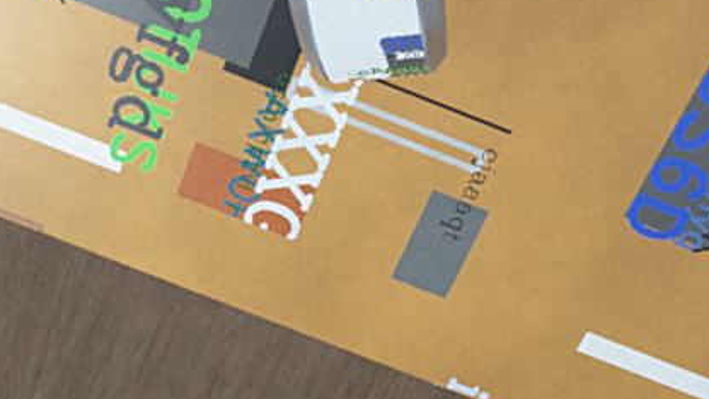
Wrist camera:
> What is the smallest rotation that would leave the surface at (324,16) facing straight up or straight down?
20°
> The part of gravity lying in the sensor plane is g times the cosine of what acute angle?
63°
